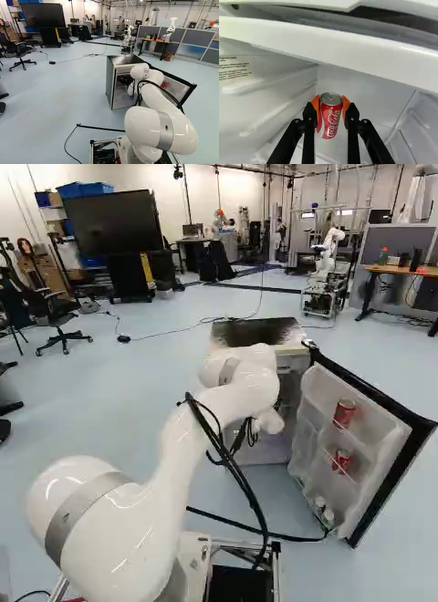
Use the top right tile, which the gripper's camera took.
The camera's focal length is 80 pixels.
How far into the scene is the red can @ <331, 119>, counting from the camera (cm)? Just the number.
18.1
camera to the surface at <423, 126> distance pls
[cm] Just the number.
22.8
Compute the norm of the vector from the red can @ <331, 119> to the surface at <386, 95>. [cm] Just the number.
24.3
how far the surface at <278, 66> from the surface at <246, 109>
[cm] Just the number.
9.3
